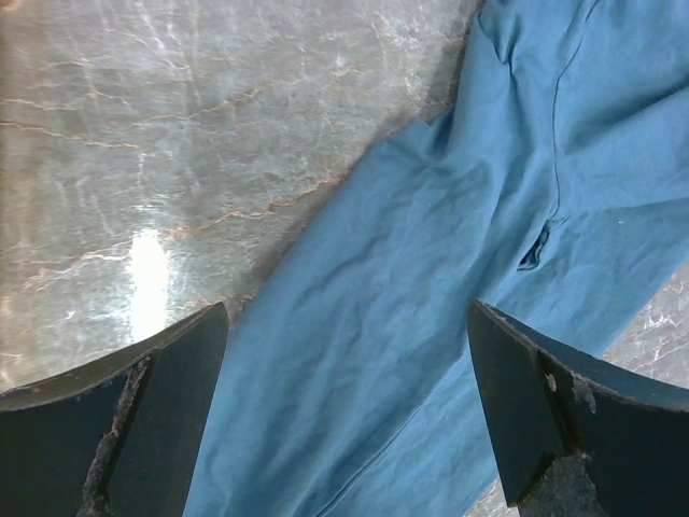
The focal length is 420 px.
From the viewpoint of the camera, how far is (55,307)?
211 millimetres

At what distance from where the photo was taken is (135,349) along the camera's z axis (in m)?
0.101

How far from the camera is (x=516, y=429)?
0.346 feet

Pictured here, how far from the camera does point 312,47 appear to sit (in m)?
0.225

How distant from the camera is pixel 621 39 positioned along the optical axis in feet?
0.877

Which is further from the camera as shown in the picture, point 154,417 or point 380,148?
point 380,148

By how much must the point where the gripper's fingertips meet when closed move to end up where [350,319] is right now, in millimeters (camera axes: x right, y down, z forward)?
(2, 17, 107)

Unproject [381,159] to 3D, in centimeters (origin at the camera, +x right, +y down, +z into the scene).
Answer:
(1.8, -5.7, 24.1)

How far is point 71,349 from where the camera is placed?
21.7cm

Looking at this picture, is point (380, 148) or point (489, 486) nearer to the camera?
point (380, 148)

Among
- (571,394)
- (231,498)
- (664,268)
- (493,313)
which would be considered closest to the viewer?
(571,394)

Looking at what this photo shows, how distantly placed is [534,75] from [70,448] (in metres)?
0.273

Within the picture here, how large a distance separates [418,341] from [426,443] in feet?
0.250

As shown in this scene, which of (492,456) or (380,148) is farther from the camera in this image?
(492,456)

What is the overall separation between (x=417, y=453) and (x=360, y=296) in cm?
12.3

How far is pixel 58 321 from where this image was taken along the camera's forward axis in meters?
0.213

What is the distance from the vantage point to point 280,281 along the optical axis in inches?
9.39

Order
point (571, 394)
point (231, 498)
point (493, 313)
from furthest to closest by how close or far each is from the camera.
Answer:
point (231, 498)
point (493, 313)
point (571, 394)

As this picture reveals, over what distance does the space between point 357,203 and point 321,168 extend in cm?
2.8

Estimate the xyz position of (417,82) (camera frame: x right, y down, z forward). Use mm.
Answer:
(39, -103, 244)

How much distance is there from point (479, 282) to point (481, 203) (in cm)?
5.4

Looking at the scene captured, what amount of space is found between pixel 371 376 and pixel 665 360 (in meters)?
0.259

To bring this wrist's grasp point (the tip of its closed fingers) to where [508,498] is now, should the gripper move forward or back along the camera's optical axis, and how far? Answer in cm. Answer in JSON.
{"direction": "back", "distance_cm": 3.7}

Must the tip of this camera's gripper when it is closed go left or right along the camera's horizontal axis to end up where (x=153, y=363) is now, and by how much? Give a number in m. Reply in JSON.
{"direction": "left", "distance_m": 0.043}

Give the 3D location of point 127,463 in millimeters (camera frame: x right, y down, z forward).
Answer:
(-45, 41, 84)

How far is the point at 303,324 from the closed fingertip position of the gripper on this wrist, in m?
0.104

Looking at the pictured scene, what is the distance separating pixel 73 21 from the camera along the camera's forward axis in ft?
0.634
